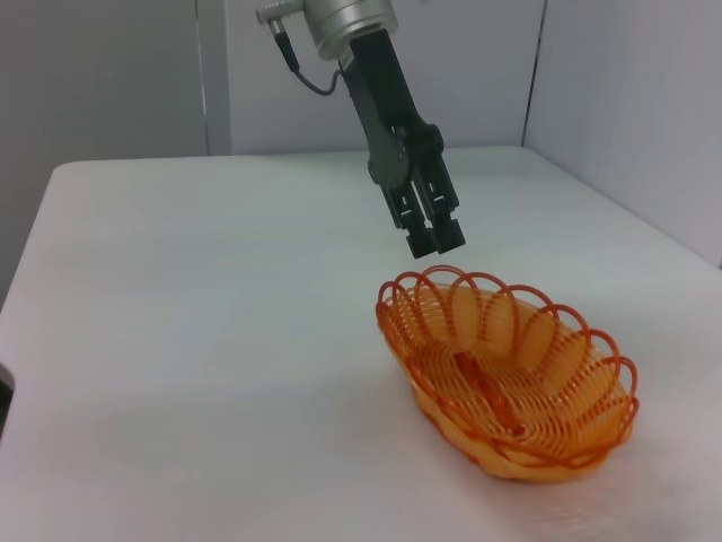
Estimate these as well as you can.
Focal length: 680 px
the surface at 178,235 distance from viewpoint: 24.7 inches
direct distance the surface at 683,269–the surface at 443,297: 10.6 inches
farther item, the surface at 23,360 vs the surface at 587,24: The surface at 587,24
the surface at 683,269 minus the surface at 443,297 depth: 5.7 inches
camera-to-surface at 141,172 distance: 30.6 inches
the surface at 587,24 distance from the surface at 178,235: 19.8 inches
measured depth of the surface at 80,335: 18.5 inches
